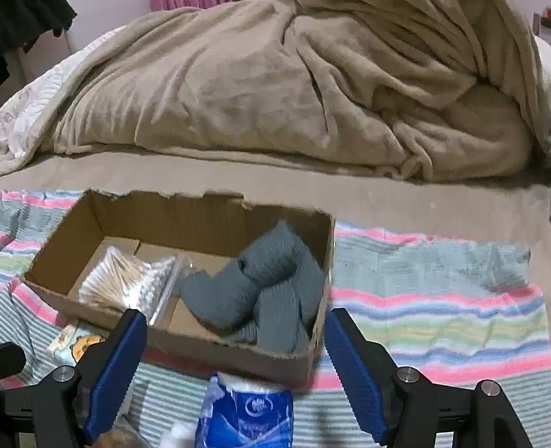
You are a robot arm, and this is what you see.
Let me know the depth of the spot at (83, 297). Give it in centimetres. 22.7 centimetres
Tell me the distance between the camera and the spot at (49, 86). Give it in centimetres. 55.1 centimetres
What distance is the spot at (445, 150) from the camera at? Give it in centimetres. 39.2 centimetres
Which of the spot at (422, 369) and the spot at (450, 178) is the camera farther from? the spot at (450, 178)
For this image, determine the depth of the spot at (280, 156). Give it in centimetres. 46.4 centimetres
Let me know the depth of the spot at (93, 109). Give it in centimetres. 48.2 centimetres
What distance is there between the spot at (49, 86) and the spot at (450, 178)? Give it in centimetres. 87.8 centimetres
